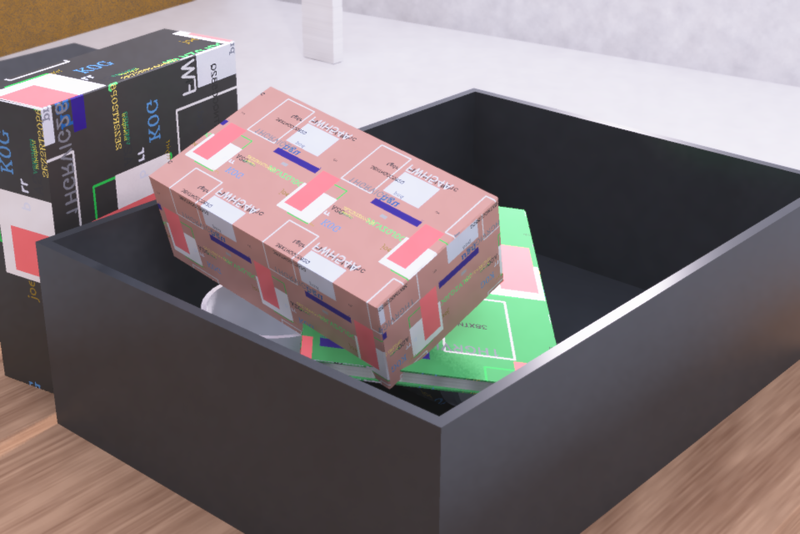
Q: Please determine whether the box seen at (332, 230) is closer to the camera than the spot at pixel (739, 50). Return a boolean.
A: true
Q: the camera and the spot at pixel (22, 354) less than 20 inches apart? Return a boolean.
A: false
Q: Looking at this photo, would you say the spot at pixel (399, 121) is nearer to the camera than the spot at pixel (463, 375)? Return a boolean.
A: false
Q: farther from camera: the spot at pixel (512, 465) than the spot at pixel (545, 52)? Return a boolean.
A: false
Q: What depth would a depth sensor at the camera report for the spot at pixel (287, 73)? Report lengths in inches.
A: That's 145.5 inches.
